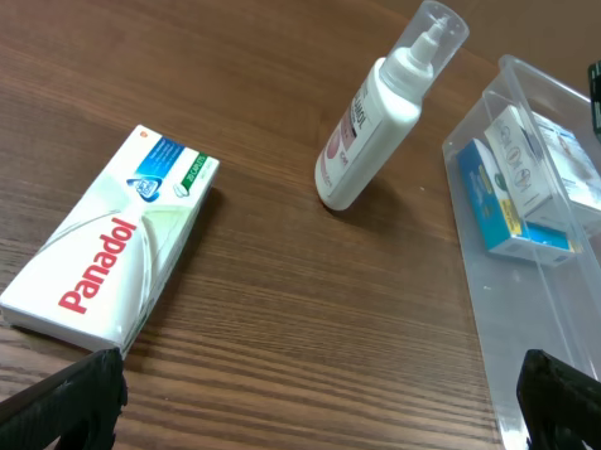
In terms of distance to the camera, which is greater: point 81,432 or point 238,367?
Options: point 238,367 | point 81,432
point 238,367
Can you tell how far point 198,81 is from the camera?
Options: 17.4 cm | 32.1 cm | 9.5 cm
32.1 cm
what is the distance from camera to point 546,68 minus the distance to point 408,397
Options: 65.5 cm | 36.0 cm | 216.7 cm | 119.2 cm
36.0 cm
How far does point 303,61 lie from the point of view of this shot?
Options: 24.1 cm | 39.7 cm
39.7 cm
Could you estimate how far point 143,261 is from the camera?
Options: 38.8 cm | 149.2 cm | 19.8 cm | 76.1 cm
19.8 cm
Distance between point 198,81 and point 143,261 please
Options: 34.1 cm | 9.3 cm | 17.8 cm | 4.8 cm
17.8 cm
